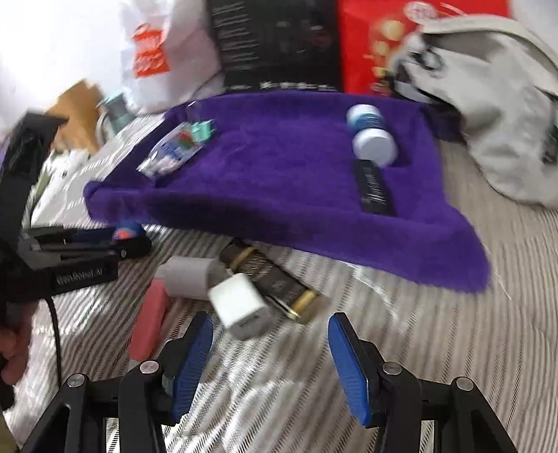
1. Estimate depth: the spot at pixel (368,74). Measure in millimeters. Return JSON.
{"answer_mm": 296}
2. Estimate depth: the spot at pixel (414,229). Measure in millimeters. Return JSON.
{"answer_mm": 141}
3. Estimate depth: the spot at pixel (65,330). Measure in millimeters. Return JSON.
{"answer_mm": 164}
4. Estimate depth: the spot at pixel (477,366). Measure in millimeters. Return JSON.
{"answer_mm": 109}
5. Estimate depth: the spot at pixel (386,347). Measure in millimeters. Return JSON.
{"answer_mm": 133}
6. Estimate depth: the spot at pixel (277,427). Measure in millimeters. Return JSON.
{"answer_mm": 111}
